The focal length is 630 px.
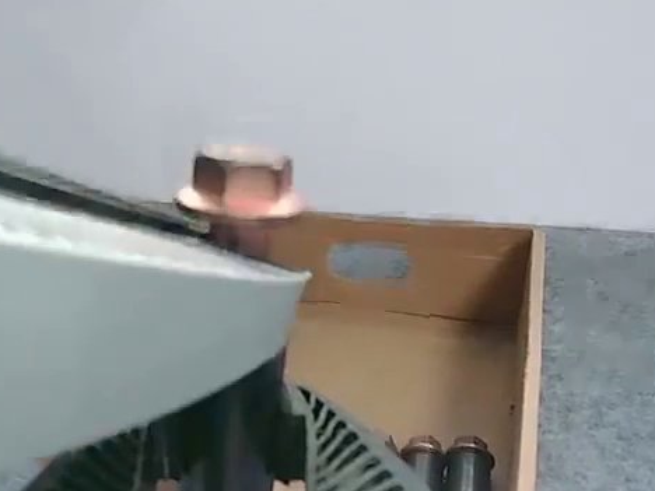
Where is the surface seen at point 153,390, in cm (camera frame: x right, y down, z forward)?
(-2.0, 1.7, 7.3)

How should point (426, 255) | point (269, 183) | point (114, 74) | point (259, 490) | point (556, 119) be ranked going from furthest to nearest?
point (114, 74) > point (556, 119) > point (426, 255) > point (259, 490) > point (269, 183)

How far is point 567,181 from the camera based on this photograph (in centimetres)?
44.8

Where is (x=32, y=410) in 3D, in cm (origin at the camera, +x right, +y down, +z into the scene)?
(-2.8, 1.6, 6.0)

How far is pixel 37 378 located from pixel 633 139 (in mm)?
433

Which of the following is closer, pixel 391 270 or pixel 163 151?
pixel 391 270

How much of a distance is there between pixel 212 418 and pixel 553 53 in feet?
1.218

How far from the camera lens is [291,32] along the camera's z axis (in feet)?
1.477

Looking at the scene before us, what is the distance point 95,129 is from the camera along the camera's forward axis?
54.5 cm

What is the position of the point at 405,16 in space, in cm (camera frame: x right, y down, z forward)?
(5.0, -14.9, 42.2)

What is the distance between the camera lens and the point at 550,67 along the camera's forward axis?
413 mm

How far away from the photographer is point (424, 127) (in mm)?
457

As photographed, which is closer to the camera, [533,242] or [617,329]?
[533,242]

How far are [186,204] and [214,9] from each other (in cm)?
40.5

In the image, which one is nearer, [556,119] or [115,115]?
[556,119]

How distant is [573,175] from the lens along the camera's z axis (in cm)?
44.4

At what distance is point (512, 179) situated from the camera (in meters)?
0.459

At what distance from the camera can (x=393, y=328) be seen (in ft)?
1.295

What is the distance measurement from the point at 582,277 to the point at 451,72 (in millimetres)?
163

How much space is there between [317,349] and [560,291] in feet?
0.539

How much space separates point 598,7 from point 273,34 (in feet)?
0.686

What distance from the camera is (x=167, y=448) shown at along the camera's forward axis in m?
0.110

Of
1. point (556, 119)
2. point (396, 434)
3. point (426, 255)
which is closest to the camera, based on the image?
point (396, 434)
